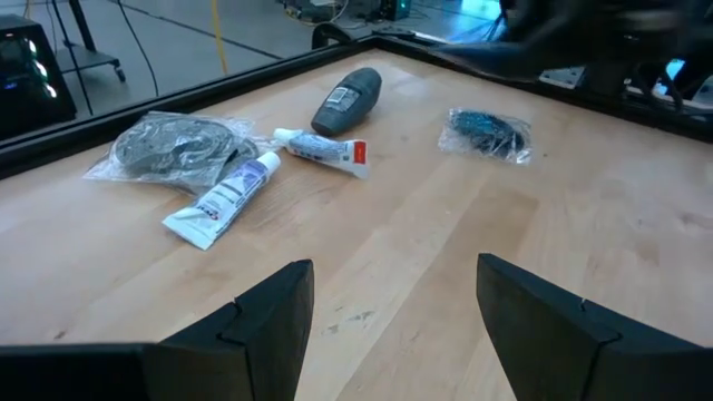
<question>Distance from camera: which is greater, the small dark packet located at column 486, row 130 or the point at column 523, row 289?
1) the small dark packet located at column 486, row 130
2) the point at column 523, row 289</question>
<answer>1)</answer>
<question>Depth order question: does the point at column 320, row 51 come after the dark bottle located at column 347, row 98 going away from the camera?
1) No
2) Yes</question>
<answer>2)</answer>
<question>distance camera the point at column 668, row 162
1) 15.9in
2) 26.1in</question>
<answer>1)</answer>
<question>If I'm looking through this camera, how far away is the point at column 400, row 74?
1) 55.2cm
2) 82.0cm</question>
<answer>1)</answer>
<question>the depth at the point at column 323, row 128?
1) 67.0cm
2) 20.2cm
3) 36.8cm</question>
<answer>3)</answer>
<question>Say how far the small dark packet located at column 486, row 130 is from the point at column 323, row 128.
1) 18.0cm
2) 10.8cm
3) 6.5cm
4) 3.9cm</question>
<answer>1)</answer>
